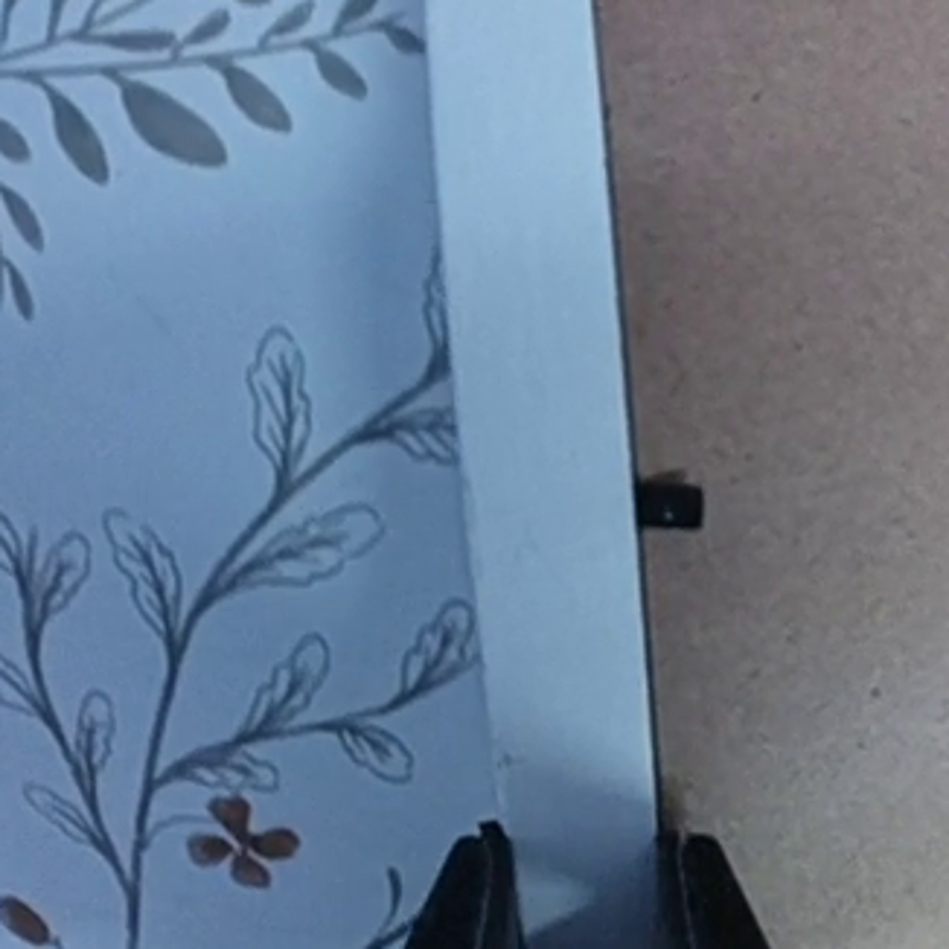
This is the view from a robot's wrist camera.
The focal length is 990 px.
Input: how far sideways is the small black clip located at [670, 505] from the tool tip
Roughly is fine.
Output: 8 millimeters to the right.
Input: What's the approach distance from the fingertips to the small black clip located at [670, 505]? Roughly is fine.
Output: 21 millimeters.
